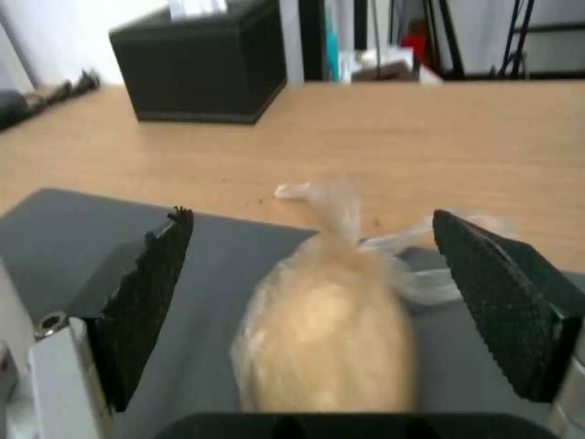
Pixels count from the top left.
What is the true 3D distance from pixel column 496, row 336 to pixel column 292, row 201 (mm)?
I'd say 182 millimeters.
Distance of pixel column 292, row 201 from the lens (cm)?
Approximately 25.6 centimeters.
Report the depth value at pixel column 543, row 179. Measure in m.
Looks like 0.229 meters.
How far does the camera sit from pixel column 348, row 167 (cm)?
I'd estimate 27.7 centimeters.
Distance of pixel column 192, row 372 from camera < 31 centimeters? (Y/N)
Y
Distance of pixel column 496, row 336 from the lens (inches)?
Around 3.5 inches.
